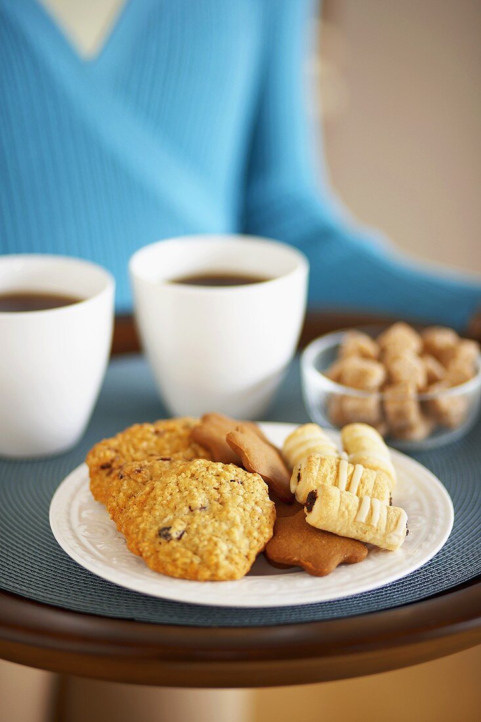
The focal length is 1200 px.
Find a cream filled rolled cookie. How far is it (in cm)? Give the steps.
Position in the image: (356, 517)
Opposite edges: (306, 501), (407, 533)
Size in the image = √((407 - 306)² + (533 - 501)²) = 106 px
Physical size ≈ 4.7 cm
Depth = focal length × physical size / size in the image = 1200 × 4.7 / 106 = 53.2 cm
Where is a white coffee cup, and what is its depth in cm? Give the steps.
Position in the image: (220, 320)
Opposite edges: (218, 235), (220, 411)
Size in the image = √((220 - 218)² + (411 - 235)²) = 176 px
Physical size ≈ 10.2 cm
Depth = focal length × physical size / size in the image = 1200 × 10.2 / 176 = 69.5 cm
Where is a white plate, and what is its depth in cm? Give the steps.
Position in the image: (264, 579)
Opposite edges: (64, 550), (445, 539)
Size in the image = √((445 - 64)² + (550 - 539)²) = 381 px
Physical size ≈ 17.0 cm
Depth = focal length × physical size / size in the image = 1200 × 17.0 / 381 = 53.5 cm
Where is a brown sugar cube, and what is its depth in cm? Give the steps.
Position in the image: (363, 374)
Opposite edges: (342, 370), (385, 377)
Size in the image = √((385 - 342)² + (377 - 370)²) = 44 px
Physical size ≈ 2.5 cm
Depth = focal length × physical size / size in the image = 1200 × 2.5 / 44 = 68.2 cm
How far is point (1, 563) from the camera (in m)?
0.564
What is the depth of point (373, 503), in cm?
53.3
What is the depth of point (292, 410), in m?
0.735
